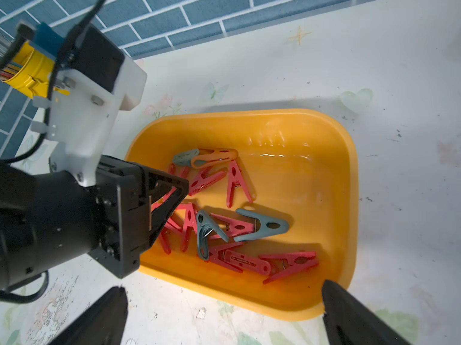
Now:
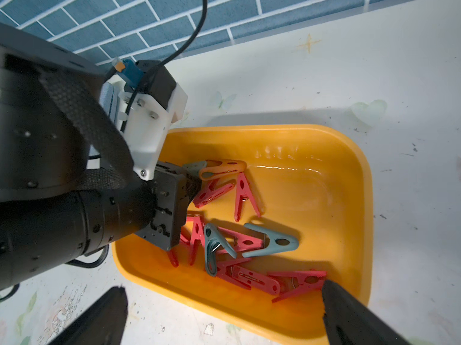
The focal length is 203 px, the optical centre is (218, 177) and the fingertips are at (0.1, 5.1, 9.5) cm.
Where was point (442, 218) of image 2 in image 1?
[423, 199]
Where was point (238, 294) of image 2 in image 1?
[230, 277]
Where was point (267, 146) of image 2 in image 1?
[258, 133]
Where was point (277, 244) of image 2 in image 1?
[268, 228]
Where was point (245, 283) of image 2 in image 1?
[237, 266]
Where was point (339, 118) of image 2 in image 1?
[328, 107]
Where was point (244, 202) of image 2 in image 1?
[236, 189]
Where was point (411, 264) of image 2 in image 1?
[395, 243]
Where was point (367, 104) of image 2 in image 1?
[354, 93]
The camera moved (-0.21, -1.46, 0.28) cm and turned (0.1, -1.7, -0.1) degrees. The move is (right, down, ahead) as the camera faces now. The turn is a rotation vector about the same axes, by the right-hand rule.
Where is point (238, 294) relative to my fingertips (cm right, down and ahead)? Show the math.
In image 1: (230, 277)
Lens distortion: small
Corrected for the turn = (230, 277) rotated by (-0.1, 1.7, 0.1) degrees = (236, 278)
Disparity in y = 278 - 294 = -16 px
Pixels from centre = 278 - 177 = 101 px
Depth = (focal length * move down - pixels from centre * move ahead) / disparity = (203 * (-1.46) - 101 * 0.28) / (-16) = (-296.38 - 28.28) / (-16) = -324.66 / (-16) = 20.3 cm
Right of the camera: about 2.0 cm
Down from the camera: about 11.0 cm
Offset = (right, down, depth) - fingertips = (2.0, 11.0, 20.3) - (0.1, 5.1, 9.5) = (1.9, 5.9, 10.8) cm
Between the fingers? no
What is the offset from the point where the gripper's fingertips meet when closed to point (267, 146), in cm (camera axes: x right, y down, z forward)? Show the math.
In image 1: (258, 133)
Lens distortion: small
Corrected for the turn = (258, 133) rotated by (-0.1, 1.7, 0.1) degrees = (264, 133)
Disparity in y = 133 - 146 = -13 px
Pixels from centre = 133 - 177 = -44 px
Depth = (focal length * move down - pixels from centre * move ahead) / disparity = (203 * (-1.46) - (-44) * 0.28) / (-13) = (-296.38 - (-12.32)) / (-13) = -284.06 / (-13) = 21.9 cm
Right of the camera: about 5.3 cm
Down from the camera: about -3.0 cm
Offset = (right, down, depth) - fingertips = (5.3, -3.0, 21.9) - (0.1, 5.1, 9.5) = (5.2, -8.1, 12.4) cm
Between the fingers? no
